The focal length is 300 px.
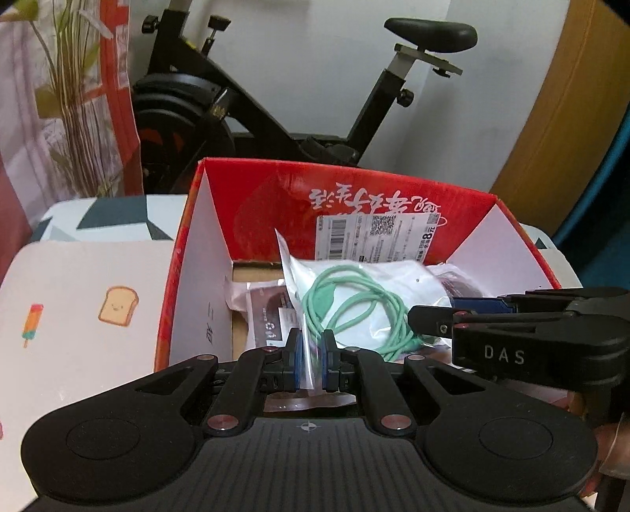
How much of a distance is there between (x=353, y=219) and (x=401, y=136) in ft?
3.186

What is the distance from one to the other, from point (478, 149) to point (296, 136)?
1.649 ft

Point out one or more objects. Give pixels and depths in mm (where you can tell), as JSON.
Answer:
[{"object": "plant", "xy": [75, 99]}, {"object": "open red cardboard box", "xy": [299, 189], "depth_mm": 236}, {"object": "black exercise bike", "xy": [252, 106], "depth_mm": 665}, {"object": "coiled mint-green cable", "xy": [354, 311]}]

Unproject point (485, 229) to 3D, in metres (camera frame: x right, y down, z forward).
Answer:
(0.194, -0.039, 0.281)

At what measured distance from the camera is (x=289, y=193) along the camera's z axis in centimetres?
23.7

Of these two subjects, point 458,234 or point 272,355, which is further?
point 458,234

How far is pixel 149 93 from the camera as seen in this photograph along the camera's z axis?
56.5 centimetres

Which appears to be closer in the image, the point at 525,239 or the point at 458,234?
the point at 525,239

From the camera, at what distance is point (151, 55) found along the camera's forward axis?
0.500 metres

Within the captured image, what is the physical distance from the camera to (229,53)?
29.18 inches

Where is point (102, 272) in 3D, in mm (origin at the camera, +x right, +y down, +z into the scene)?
(-224, 9, 263)

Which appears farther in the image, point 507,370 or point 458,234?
point 458,234

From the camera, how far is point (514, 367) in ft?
0.316

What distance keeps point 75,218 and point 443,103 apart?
1.017m

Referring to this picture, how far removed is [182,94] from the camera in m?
0.585

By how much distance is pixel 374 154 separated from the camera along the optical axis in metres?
1.115

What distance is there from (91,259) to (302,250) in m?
0.243

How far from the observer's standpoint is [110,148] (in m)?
0.450
